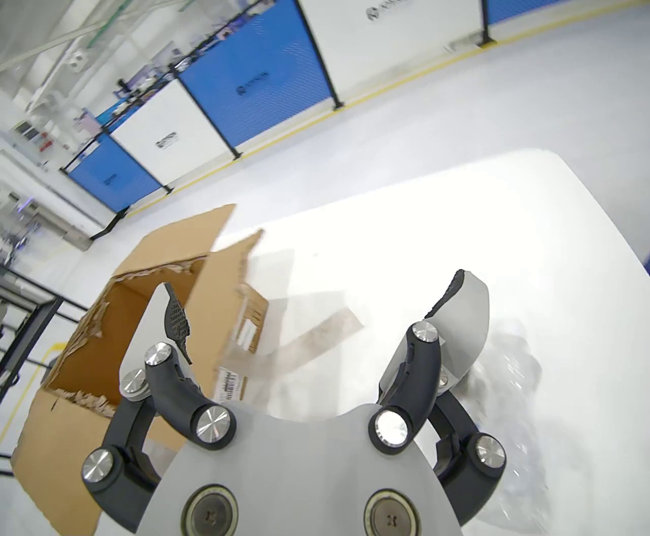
farther object (pixel <198, 291> | pixel <429, 59>)	pixel <429, 59>
farther object (pixel <414, 72> | pixel <249, 358>)	pixel <414, 72>
farther object (pixel <191, 158> | pixel <99, 218>)	pixel <99, 218>
camera depth of pixel <287, 80>	2.40 m
pixel <198, 291> / pixel <287, 80> distance	2.80 m
true distance pixel <99, 218> to pixel <191, 158>	1.97 m
